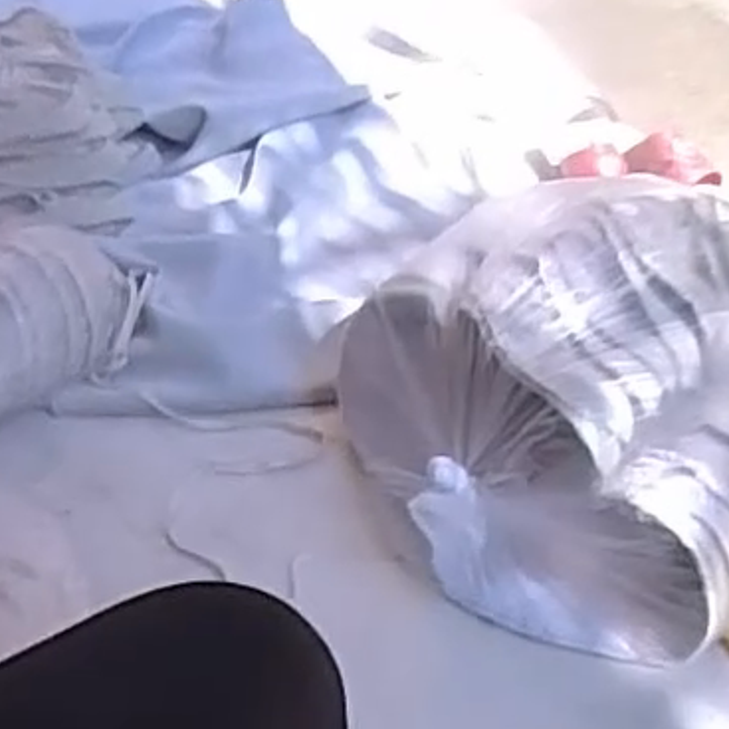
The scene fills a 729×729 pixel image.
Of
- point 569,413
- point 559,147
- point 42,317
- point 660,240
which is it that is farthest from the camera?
point 559,147

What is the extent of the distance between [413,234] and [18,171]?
461 millimetres

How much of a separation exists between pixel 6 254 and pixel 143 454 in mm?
230

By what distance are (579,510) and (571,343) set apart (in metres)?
0.13

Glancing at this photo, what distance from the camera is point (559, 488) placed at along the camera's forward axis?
35.63 inches

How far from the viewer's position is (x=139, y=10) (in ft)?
6.32

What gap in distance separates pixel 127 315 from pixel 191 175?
0.36 metres

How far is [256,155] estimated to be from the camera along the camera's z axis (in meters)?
1.52

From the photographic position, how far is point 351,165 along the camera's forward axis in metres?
1.52

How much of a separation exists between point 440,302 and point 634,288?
17.3 centimetres

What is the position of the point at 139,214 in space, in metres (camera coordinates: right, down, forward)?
(-0.270, -0.180, 1.428)

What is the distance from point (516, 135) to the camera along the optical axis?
63.78 inches

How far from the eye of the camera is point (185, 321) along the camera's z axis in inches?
46.76

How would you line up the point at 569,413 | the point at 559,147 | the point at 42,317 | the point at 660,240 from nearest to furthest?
the point at 569,413 → the point at 660,240 → the point at 42,317 → the point at 559,147

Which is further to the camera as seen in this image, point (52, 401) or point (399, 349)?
point (52, 401)

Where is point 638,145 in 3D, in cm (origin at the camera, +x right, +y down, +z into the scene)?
(33.4, -26.7, 145.9)

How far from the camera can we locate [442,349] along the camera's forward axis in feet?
3.33

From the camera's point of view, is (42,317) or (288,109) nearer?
(42,317)

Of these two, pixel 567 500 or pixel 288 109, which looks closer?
pixel 567 500

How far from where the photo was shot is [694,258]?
3.236ft

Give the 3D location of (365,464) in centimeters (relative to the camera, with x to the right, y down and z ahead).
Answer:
(0.1, 8.8, 107.0)

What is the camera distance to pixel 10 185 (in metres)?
1.36

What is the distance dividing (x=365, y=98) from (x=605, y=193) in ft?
2.04
